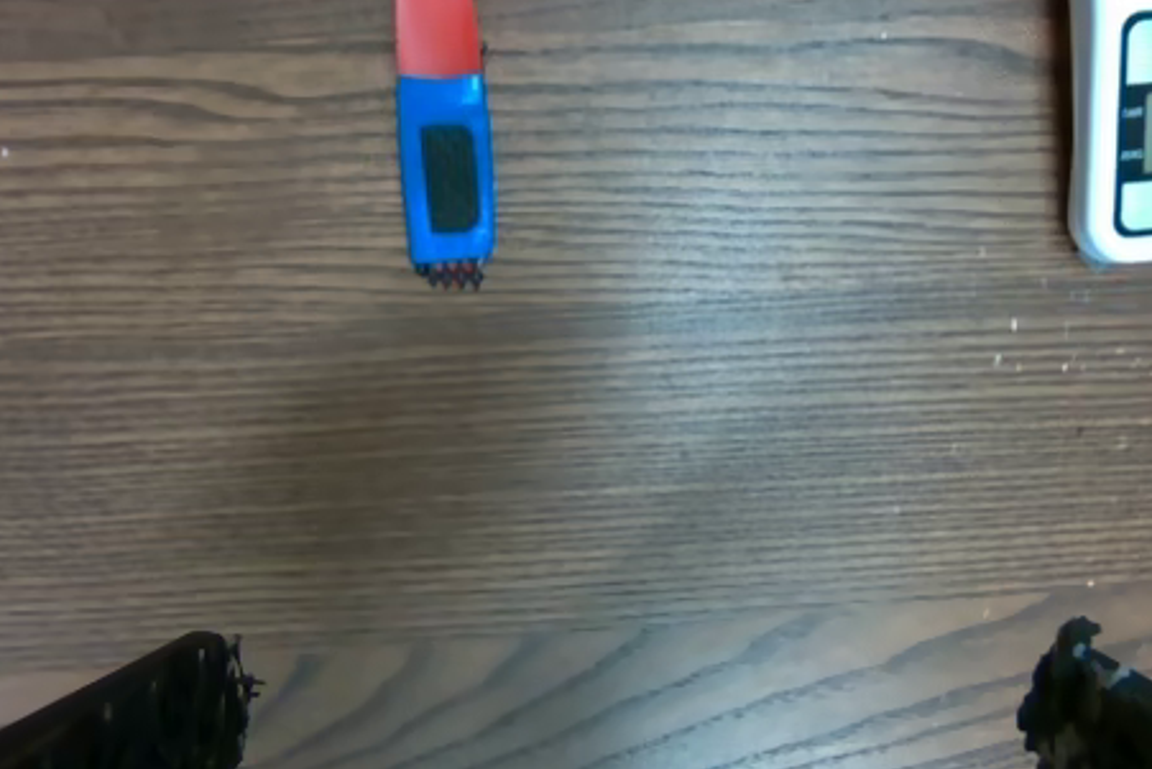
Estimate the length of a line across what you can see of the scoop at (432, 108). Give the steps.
Real size ≈ 2.2 cm
Endpoints: (396, 111), (485, 105)
Size in the image = √((485 - 396)² + (111 - 105)²) = 89 px
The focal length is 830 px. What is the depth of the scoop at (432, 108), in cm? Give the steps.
Depth = focal length × real size / size in the image = 830 × 2.2 / 89 = 20.5 cm
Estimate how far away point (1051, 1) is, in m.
0.225
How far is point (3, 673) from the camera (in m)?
0.222
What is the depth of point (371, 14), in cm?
21.4
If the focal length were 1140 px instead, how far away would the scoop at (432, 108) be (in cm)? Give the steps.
Depth = focal length × real size / size in the image = 1140 × 2.2 / 89 = 28.2 cm
